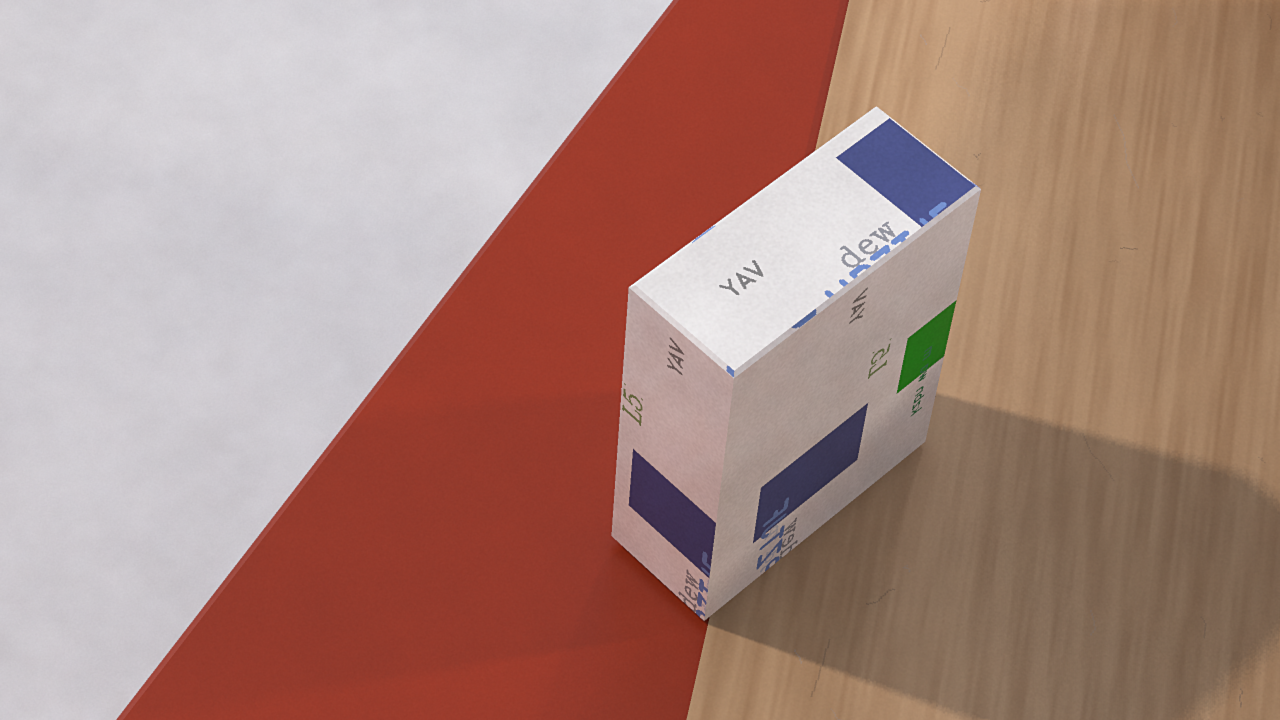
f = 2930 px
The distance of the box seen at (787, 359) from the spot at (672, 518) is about two inches.
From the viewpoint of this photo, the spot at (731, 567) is twenty-three inches away.
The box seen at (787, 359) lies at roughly twenty-one inches from the camera.
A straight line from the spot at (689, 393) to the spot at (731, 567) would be two inches long.
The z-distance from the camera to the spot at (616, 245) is twenty-five inches.
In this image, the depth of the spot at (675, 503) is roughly twenty-two inches.
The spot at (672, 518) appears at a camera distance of twenty-two inches.
